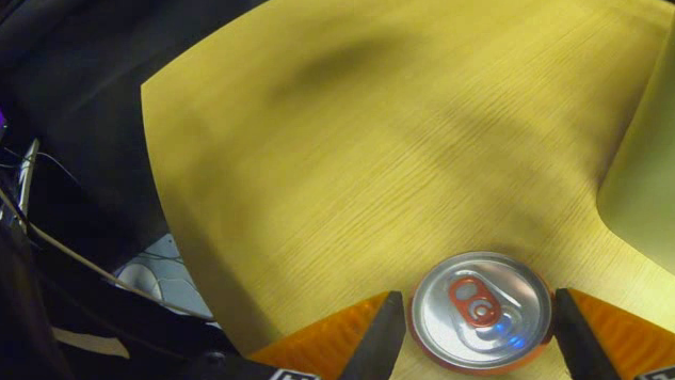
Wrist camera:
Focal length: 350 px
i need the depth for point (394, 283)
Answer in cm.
22.4 cm
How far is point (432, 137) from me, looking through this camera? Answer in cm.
28.1 cm
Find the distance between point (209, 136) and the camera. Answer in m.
0.395 m
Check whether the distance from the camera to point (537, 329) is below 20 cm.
yes
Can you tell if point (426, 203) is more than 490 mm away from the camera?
no
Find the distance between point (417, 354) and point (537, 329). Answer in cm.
9.9 cm
